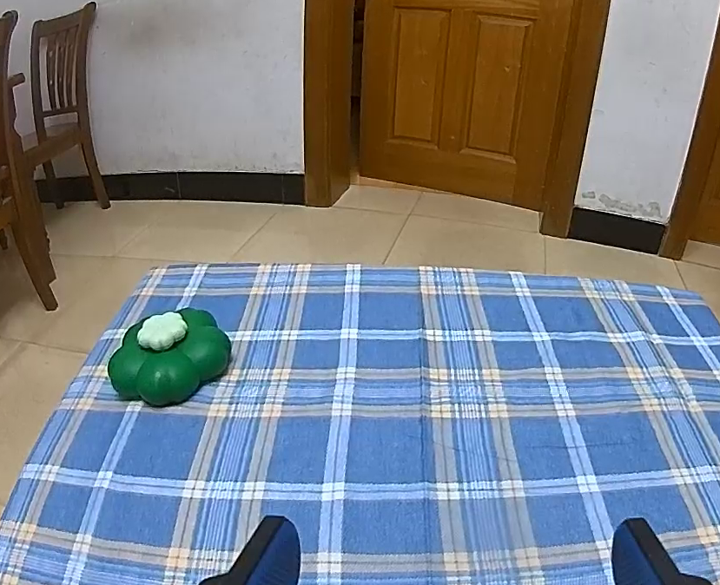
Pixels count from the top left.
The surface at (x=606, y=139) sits 161 cm from the camera.
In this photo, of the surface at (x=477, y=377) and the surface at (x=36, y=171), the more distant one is the surface at (x=36, y=171).
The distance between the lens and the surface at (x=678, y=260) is 171 cm.
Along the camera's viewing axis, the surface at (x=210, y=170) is 211 cm out.
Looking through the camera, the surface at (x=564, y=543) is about 25 cm away.
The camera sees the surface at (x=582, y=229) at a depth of 179 cm.
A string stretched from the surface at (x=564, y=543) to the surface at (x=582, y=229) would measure 172 cm.
